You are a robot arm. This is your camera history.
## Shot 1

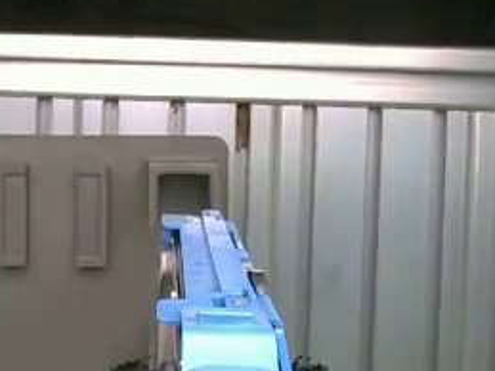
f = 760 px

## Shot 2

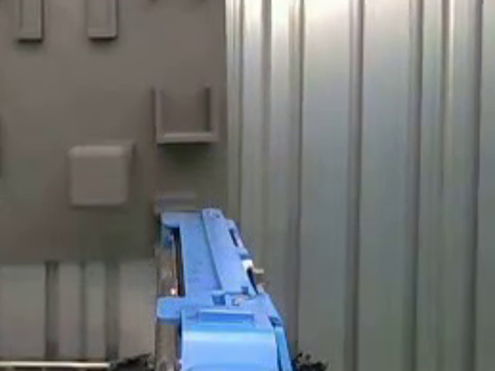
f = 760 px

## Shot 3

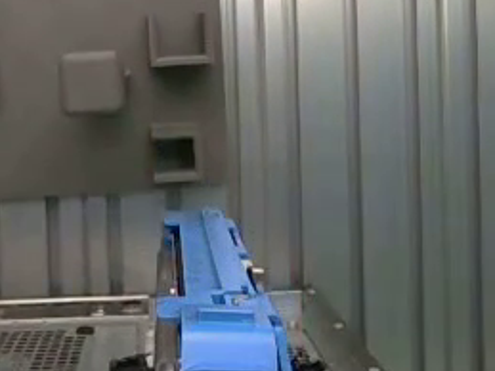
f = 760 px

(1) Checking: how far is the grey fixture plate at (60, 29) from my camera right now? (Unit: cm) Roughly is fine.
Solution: 46 centimeters
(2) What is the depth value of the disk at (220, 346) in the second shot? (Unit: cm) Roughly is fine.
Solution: 14 centimeters
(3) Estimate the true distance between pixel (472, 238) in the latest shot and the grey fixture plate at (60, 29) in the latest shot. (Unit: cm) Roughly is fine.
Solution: 30 centimeters
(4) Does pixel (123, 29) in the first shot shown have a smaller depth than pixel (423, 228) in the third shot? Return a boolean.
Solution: false
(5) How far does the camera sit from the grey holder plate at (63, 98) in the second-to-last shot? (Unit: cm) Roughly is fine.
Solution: 47 centimeters
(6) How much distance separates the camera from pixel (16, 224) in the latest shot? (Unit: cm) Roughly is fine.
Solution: 48 centimeters
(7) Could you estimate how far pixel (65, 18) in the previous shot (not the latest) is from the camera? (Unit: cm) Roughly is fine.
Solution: 47 centimeters
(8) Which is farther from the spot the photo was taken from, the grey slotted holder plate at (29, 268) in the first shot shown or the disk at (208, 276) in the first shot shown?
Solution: the grey slotted holder plate
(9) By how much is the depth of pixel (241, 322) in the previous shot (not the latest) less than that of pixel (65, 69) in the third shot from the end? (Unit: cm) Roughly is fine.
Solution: 29 centimeters
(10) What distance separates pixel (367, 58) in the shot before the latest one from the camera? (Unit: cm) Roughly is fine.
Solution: 50 centimeters
